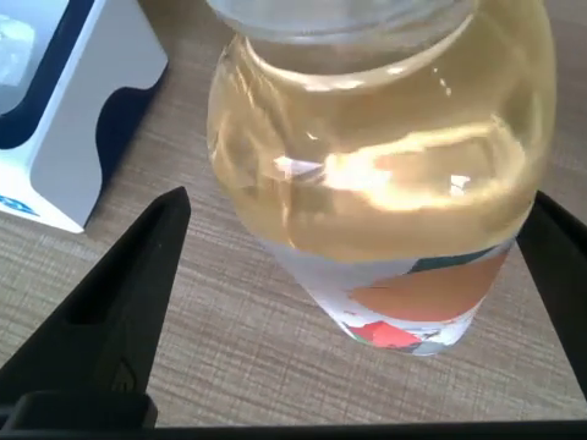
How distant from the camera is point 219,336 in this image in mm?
184

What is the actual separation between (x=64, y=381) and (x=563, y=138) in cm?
25.5

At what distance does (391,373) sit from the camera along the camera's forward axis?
7.05 inches

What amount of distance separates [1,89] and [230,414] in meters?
0.161

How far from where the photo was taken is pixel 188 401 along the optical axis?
0.574 ft

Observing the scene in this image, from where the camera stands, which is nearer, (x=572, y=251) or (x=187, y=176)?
(x=572, y=251)

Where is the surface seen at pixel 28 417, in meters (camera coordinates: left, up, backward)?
(0.038, -0.028, -0.058)

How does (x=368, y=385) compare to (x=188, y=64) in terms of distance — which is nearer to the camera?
(x=368, y=385)

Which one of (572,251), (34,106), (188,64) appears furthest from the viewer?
(188,64)

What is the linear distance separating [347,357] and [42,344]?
0.136 meters

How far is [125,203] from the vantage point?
20.6 cm

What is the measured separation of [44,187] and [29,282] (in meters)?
0.059

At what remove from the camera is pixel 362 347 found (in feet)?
0.600

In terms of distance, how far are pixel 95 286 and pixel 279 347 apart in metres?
0.114

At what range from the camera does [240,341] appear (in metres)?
0.184

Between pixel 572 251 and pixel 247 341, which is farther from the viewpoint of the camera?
pixel 247 341

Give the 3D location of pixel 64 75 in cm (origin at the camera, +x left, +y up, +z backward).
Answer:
(8.9, 5.6, -15.8)

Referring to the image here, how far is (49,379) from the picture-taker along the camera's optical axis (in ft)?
0.220

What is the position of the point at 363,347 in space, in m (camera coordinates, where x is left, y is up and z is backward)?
(-0.033, -0.059, -0.183)

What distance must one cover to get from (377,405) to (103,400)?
0.466ft

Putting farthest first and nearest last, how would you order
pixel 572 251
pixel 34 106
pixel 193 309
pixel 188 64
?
pixel 188 64 > pixel 193 309 > pixel 34 106 > pixel 572 251

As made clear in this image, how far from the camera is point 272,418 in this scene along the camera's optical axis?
174 mm

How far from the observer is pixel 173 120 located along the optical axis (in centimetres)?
22.4
